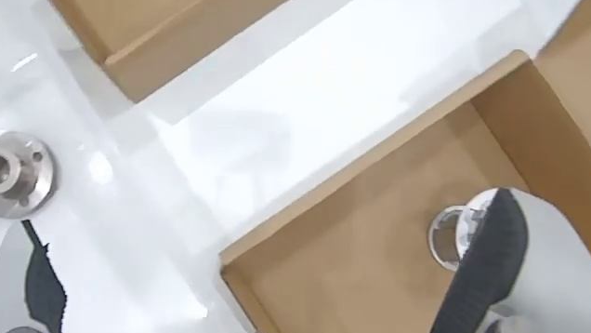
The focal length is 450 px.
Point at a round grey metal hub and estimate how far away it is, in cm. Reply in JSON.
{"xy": [8, 166], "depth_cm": 27.4}
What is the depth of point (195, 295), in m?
0.290
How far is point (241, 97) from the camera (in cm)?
30.1
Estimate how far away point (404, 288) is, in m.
0.296
